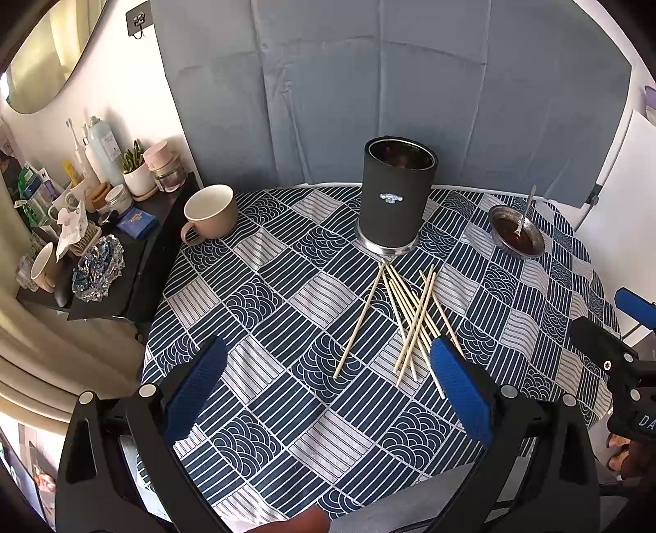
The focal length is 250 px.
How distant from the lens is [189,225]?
1.257 ft

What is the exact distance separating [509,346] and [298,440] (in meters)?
0.336

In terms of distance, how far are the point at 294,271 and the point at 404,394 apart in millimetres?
246

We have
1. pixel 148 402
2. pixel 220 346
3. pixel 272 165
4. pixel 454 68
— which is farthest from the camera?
pixel 272 165

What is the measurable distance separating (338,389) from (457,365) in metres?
0.240

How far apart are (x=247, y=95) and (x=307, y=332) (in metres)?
0.407

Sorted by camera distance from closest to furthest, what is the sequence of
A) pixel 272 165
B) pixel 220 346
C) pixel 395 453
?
pixel 220 346, pixel 395 453, pixel 272 165

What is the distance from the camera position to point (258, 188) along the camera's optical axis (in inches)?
20.62

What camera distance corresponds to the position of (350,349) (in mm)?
322

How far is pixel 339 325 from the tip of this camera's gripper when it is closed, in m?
0.217

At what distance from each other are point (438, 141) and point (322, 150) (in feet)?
0.771

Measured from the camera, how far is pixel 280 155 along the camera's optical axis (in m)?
0.459

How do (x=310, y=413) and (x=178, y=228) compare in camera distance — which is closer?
(x=310, y=413)

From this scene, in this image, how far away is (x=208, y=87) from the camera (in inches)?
12.88

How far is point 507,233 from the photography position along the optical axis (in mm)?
426

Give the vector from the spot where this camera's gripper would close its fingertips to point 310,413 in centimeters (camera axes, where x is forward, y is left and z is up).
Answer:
(14.0, 2.0, -14.4)

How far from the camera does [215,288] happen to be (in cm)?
38.0

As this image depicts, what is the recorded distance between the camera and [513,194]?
0.513 metres

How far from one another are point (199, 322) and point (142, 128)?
1.401ft

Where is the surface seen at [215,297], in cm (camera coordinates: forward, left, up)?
(37.2, 17.9, -4.7)

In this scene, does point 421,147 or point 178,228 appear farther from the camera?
point 178,228

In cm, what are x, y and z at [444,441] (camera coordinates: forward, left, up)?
(23.8, -14.8, -22.1)

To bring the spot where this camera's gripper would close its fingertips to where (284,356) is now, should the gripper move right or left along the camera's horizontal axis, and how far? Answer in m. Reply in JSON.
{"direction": "left", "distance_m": 0.056}

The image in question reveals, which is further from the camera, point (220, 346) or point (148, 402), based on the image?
point (220, 346)

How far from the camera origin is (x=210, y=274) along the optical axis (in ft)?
1.302

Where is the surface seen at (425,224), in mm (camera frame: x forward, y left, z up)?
(455, -189, 81)

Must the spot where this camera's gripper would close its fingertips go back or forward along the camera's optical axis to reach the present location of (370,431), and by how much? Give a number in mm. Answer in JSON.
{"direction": "forward", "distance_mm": 125}
